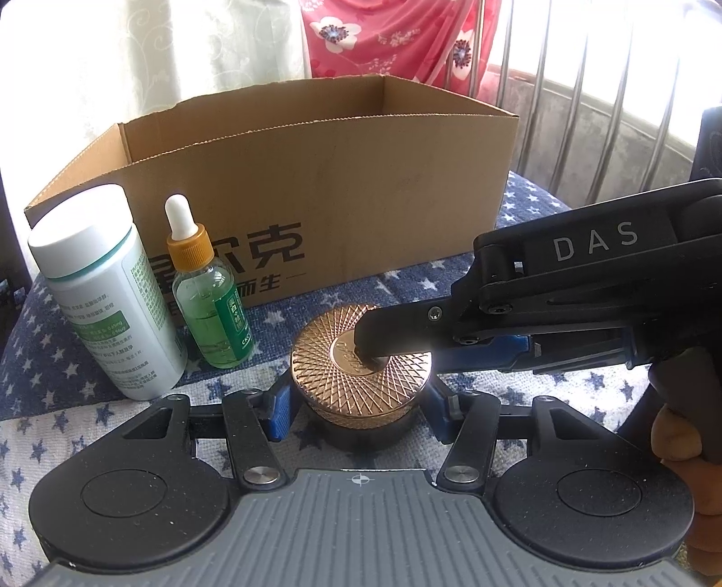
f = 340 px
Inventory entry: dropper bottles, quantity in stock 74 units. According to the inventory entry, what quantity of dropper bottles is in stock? The quantity of dropper bottles in stock is 74 units.
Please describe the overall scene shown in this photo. A black gripper is positioned around a jar with a patterned, rose-gold lid on a star-patterned cloth. A white bottle and a green dropper bottle stand to the left, in front of an open cardboard box. Light curtains, a red floral fabric and metal bars are visible in the background.
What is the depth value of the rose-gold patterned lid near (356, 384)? Roughly 118 mm.
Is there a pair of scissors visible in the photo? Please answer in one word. No
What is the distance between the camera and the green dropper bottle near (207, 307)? Approximately 147 mm.
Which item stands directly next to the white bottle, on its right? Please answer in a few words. The green dropper bottle
